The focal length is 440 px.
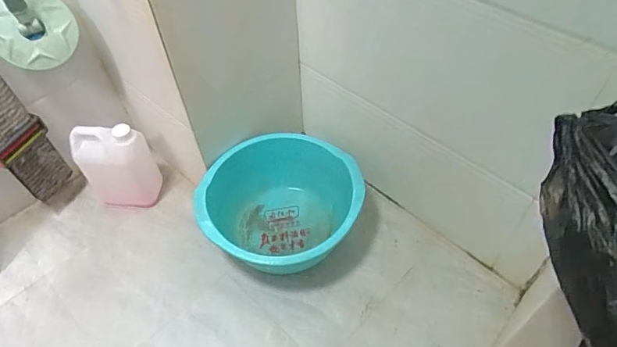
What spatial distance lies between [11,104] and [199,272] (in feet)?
1.702

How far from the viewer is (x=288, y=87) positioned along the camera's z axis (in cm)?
104.1

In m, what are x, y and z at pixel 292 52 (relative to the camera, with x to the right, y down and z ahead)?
(-0.035, -0.266, 0.960)

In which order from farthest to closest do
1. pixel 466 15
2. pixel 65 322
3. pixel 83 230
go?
pixel 83 230, pixel 65 322, pixel 466 15

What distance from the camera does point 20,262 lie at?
1.007 m

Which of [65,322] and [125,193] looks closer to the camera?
[65,322]

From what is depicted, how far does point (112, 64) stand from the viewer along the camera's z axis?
97.7 cm

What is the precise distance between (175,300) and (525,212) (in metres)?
0.734

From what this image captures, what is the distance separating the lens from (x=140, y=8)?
70.7 cm

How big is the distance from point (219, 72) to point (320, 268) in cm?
51.9

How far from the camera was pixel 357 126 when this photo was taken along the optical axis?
1.030 meters

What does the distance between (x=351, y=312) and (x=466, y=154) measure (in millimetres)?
405

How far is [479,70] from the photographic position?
0.743m

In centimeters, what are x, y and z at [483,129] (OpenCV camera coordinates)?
(31.0, -7.8, 77.4)

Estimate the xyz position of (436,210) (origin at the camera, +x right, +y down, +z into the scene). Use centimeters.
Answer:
(29.3, 8.5, 99.3)

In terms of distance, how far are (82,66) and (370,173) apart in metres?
0.717

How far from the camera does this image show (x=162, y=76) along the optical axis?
0.825m

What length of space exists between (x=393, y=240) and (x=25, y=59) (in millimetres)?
852

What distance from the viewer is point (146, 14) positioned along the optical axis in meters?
0.705

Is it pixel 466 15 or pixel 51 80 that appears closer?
pixel 466 15

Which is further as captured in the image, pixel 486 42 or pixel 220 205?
pixel 220 205

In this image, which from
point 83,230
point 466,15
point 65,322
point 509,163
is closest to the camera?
point 466,15

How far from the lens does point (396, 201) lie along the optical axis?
1.067 meters
